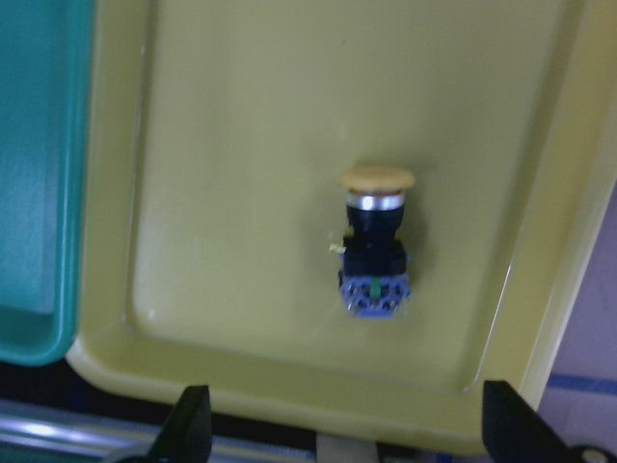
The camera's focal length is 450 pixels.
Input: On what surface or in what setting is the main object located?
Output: Inside a shallow yellow tray
Input: What is the distance between the camera and the yellow button seen at <375, 251> (cm)? Format: JSON
Output: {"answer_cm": 22.9}
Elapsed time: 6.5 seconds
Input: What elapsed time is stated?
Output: The stated elapsed time is 6.5 seconds.
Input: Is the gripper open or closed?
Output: The gripper is open
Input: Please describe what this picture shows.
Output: The picture shows a push-button switch with an orange-yellow cap, a black body and a blue base lying in a yellow tray, with part of a teal tray to the left and gripper fingers at the bottom edge.
Input: How far into the scene is the surface at <202, 250>, counting from the camera (cm)? Format: JSON
Output: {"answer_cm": 26.6}
